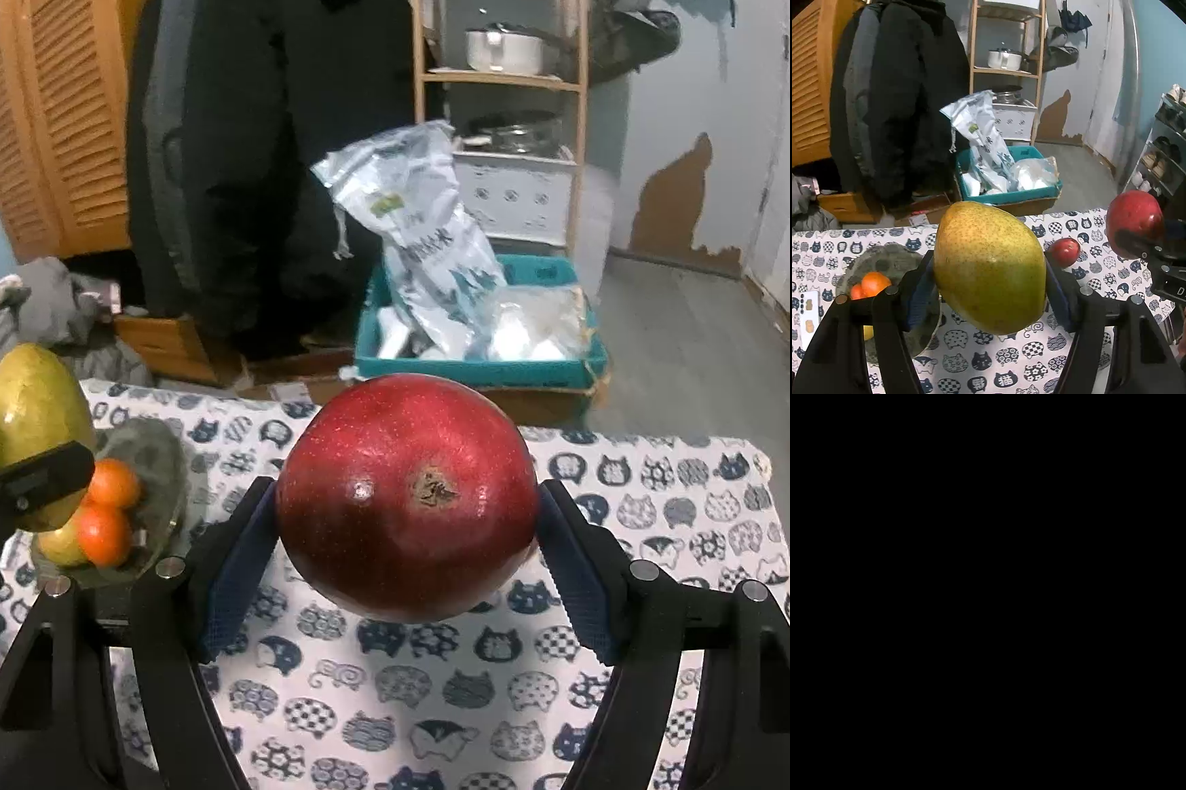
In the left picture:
straight-line distance the big red pomegranate at pixel column 408, row 499 to the surface at column 698, row 383 (millimeters): 1218
the surface at column 506, row 620 minus the surface at column 200, row 611 depth (millimeters): 247
distant one of the surface at column 276, row 571, the big red pomegranate at pixel column 408, row 499: surface at column 276, row 571
the surface at column 469, row 430 distance from viewpoint (millimeters): 97
